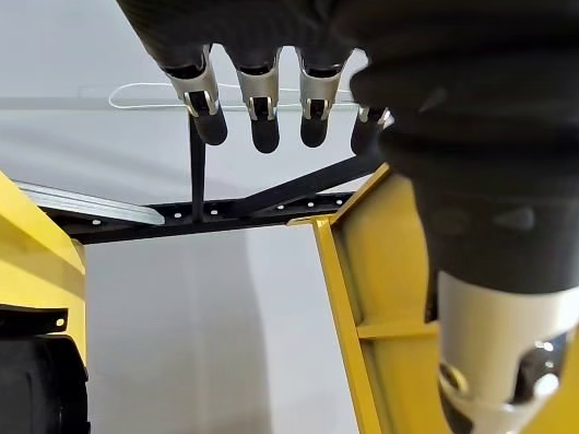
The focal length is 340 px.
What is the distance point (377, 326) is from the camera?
0.41 metres

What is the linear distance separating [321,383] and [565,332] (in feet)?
2.30

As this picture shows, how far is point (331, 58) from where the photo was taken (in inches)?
5.04

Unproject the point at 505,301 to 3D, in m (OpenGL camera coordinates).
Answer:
(0.040, -0.016, -0.065)

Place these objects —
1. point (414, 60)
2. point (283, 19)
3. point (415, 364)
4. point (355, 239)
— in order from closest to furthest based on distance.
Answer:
1. point (414, 60)
2. point (283, 19)
3. point (415, 364)
4. point (355, 239)

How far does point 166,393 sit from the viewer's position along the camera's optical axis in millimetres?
607

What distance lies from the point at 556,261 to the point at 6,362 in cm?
27.7

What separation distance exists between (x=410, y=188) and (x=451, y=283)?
12.68 inches

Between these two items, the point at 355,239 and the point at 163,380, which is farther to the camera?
the point at 163,380

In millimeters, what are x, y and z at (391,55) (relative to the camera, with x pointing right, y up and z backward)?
(18, 29, -64)

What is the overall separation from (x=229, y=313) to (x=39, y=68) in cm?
68.9

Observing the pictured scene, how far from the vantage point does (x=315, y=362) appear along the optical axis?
700 mm

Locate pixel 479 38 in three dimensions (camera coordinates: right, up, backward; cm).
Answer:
(2.7, 2.6, -5.3)

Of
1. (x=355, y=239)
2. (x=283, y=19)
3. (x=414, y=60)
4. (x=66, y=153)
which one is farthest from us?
(x=66, y=153)

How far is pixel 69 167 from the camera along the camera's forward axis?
2.348ft

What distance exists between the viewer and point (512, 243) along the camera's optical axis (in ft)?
0.20

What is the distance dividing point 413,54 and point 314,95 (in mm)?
110

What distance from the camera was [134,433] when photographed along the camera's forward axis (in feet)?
1.88

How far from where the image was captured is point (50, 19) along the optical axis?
81.9 cm

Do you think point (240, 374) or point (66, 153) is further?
point (66, 153)

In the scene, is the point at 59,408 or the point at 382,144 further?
the point at 59,408

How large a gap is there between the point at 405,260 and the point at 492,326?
33.1 centimetres

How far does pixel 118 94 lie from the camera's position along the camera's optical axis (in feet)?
2.64
